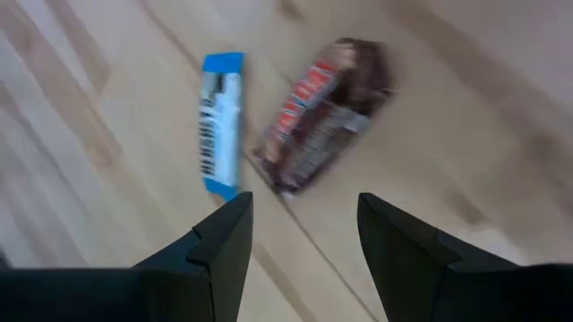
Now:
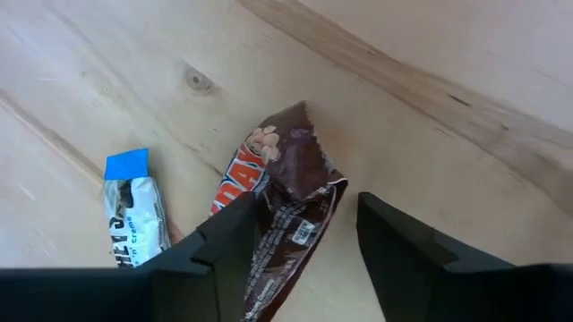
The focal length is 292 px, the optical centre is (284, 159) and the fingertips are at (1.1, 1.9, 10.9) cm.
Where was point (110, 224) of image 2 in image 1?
[202, 102]
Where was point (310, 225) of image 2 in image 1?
[361, 118]
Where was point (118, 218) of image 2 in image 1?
[210, 100]
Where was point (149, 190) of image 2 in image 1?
[235, 84]
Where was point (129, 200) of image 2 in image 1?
[221, 88]
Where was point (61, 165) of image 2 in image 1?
[169, 56]
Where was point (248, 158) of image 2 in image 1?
[324, 67]
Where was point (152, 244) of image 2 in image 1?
[231, 123]
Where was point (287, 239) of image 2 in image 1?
[343, 126]
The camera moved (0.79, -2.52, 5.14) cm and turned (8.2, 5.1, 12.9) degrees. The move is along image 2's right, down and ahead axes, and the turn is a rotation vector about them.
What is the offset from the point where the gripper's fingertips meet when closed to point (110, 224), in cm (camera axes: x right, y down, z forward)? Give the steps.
In image 1: (202, 102)
Lens distortion: small
Without the rotation = (202, 102) rotated by (-8.2, -5.1, -12.9) degrees = (168, 166)
Shift in x = 168 - 110 = 58 px
Pixels from centre = 168 - 284 = -116 px
Depth = (focal length * move right - pixels from centre * move ahead) / shift = (292 * 0.79 - (-116) * 5.14) / 58 = (230.68 - (-596.24)) / 58 = 826.92 / 58 = 14.3 cm
Right of the camera = (x - centre x) * depth / focal length = (110 - 284) * 14.3 / 292 = -8.5 cm
Down from the camera = (y - centre y) * depth / focal length = (224 - 159) * 14.3 / 292 = 3.2 cm
Offset = (right, down, depth) - fingertips = (-8.5, 3.2, 14.3) - (1.1, 1.9, 10.9) = (-9.6, 1.3, 3.4) cm
Between the fingers? no
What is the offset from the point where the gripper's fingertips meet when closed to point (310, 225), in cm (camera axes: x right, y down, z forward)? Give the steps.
In image 1: (361, 118)
Lens distortion: small
Without the rotation = (361, 118) rotated by (-8.2, -5.1, -12.9) degrees = (327, 147)
Shift in y = 147 - 225 = -78 px
Pixels from centre = 147 - 159 = -12 px
Depth = (focal length * move down - pixels from centre * move ahead) / shift = (292 * (-2.52) - (-12) * 5.14) / (-78) = (-735.84 - (-61.68)) / (-78) = -674.16 / (-78) = 8.6 cm
Right of the camera = (x - centre x) * depth / focal length = (310 - 284) * 8.6 / 292 = 0.8 cm
Down from the camera = (y - centre y) * depth / focal length = (225 - 159) * 8.6 / 292 = 1.9 cm
Offset = (right, down, depth) - fingertips = (0.8, 1.9, 8.6) - (1.1, 1.9, 10.9) = (-0.3, 0.0, -2.3) cm
Between the fingers? yes
